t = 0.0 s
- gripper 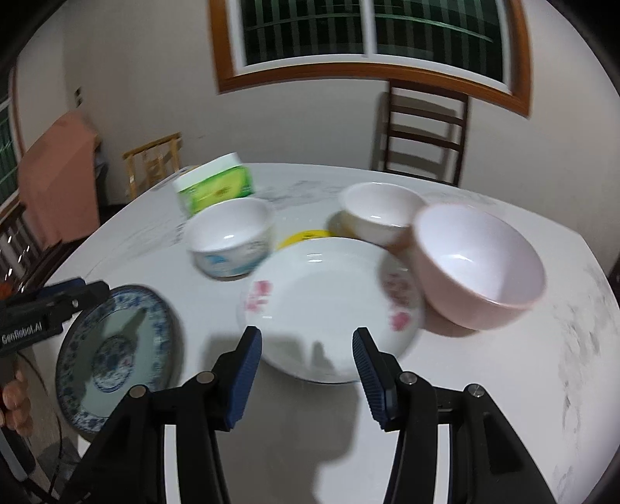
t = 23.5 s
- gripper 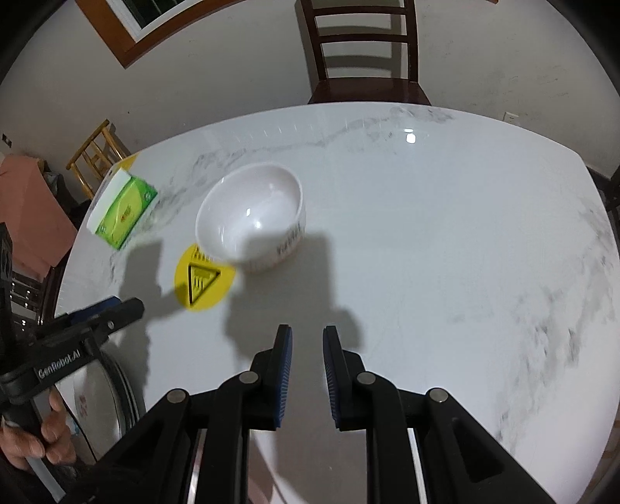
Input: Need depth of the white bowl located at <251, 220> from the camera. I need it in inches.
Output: approx. 11.1 inches
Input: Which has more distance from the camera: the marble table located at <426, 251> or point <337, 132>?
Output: point <337, 132>
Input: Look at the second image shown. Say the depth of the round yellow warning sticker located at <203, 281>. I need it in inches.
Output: approx. 10.6 inches
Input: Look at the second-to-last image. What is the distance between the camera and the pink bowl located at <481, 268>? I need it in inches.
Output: approx. 9.3 inches
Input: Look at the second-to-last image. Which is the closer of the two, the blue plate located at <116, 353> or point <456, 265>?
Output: the blue plate located at <116, 353>
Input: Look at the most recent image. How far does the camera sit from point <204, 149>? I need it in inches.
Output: approx. 14.9 inches
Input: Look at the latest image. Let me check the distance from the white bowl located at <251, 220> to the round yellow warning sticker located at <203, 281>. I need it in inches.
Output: approx. 3.7 inches
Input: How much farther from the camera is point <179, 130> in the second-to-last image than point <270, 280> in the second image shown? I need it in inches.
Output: 34.9 inches
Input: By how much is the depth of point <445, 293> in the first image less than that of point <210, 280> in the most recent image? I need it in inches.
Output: 4.1 inches
